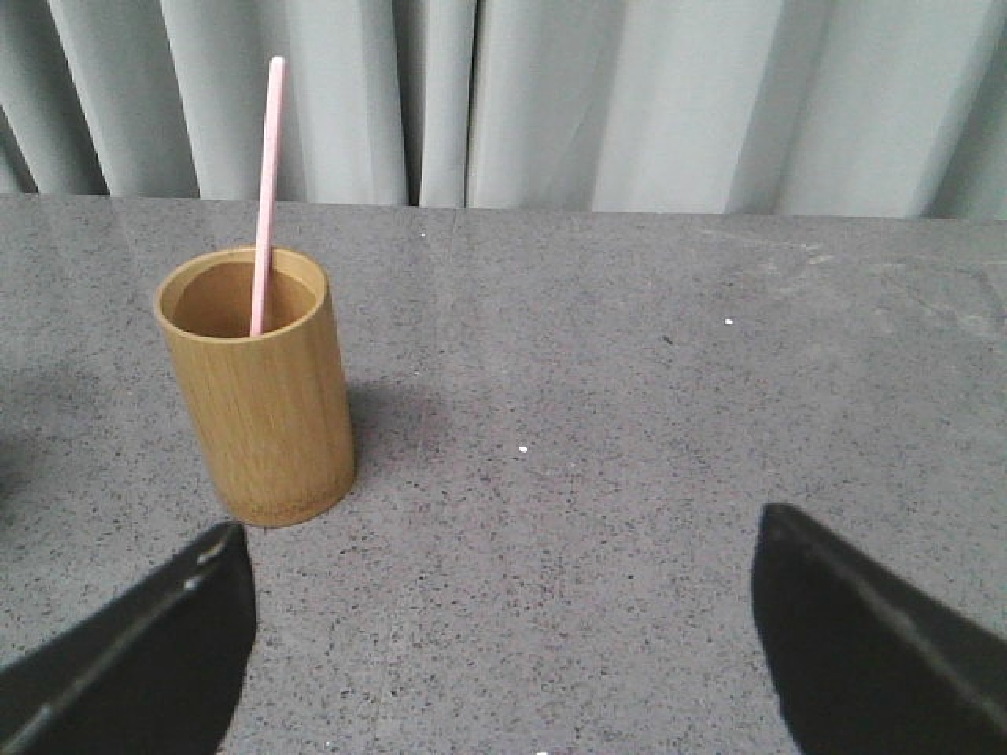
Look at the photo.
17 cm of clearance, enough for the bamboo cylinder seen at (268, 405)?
Yep.
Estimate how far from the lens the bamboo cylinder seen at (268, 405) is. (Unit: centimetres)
35.9
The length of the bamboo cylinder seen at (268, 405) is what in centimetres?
14.6
